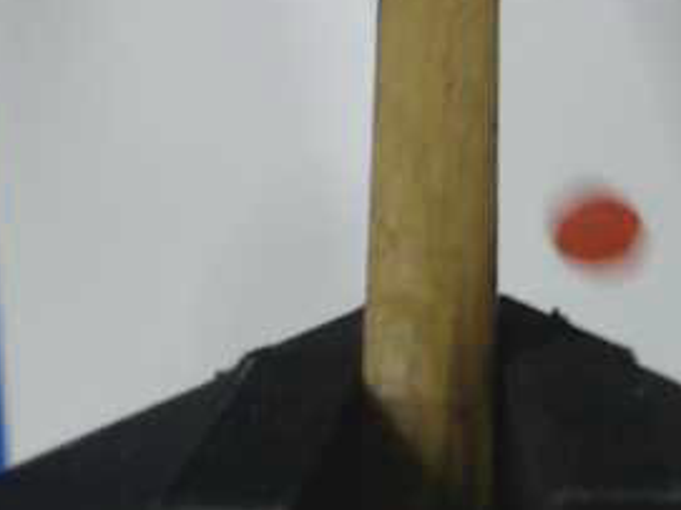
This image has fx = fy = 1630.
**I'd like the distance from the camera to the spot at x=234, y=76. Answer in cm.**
It's roughly 33.3 centimetres from the lens.

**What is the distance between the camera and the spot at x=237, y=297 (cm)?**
The depth is 31.3 centimetres.

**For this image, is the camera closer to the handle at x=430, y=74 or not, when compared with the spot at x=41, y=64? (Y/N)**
Y

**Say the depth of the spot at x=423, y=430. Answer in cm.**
It's roughly 11.7 centimetres from the lens.

